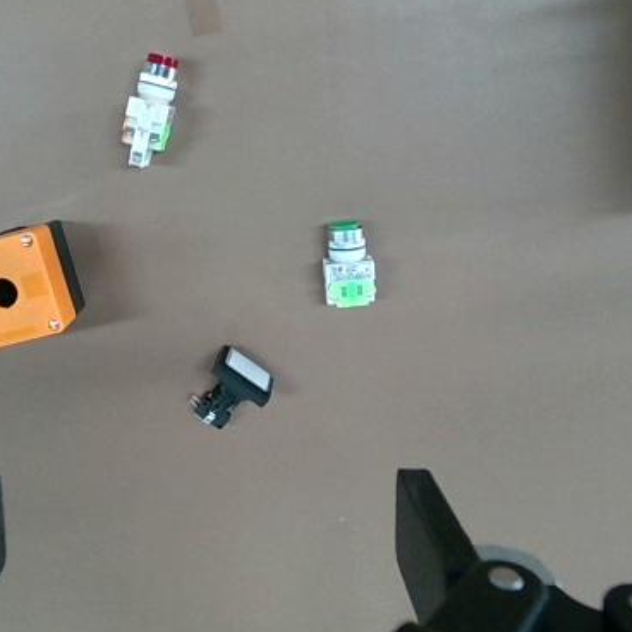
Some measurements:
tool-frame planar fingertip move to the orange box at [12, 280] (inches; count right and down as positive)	-6.1, -0.2
